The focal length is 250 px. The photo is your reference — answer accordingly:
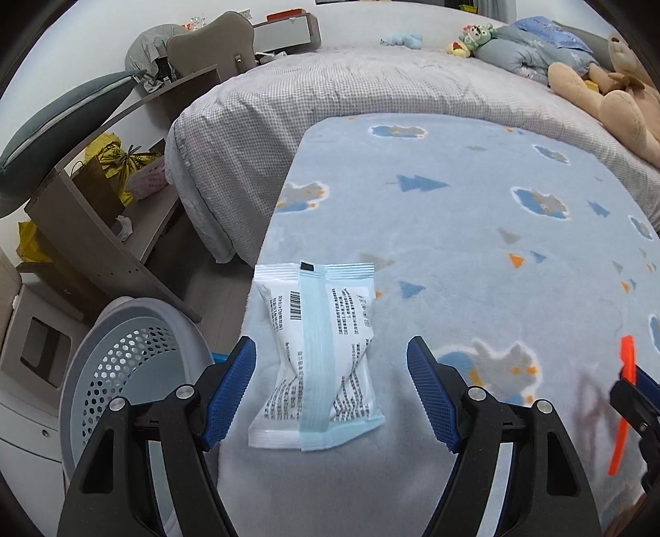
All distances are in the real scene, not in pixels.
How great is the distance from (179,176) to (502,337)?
2.123ft

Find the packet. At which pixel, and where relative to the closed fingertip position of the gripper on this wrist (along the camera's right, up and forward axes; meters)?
(315, 364), offset (-0.008, -0.006, -0.010)

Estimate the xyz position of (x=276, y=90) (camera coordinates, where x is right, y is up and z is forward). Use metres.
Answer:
(-0.104, 0.361, 0.370)

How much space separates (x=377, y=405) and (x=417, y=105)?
1.514 feet

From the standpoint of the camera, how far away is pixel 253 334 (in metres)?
0.169

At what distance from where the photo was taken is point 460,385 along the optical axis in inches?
3.02

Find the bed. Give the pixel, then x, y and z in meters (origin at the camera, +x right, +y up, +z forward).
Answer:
(351, 95), at (0.034, 0.325, 0.355)

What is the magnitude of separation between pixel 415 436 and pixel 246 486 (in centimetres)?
10.5

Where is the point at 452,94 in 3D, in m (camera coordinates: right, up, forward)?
(0.218, 0.337, 0.326)

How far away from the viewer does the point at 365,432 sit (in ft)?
0.406

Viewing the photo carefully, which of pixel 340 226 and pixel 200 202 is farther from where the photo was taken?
pixel 200 202

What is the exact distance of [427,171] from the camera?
0.253 metres

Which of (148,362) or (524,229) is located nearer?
(524,229)

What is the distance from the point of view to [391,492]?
10.1cm

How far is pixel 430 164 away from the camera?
10.27 inches

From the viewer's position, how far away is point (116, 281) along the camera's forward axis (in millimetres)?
511

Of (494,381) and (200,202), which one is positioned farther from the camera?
(200,202)

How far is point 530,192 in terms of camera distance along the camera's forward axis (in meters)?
0.220

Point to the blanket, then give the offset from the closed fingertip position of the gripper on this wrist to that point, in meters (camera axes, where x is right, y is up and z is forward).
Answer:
[473,248], offset (0.118, 0.063, 0.055)

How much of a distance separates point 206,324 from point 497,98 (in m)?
0.939
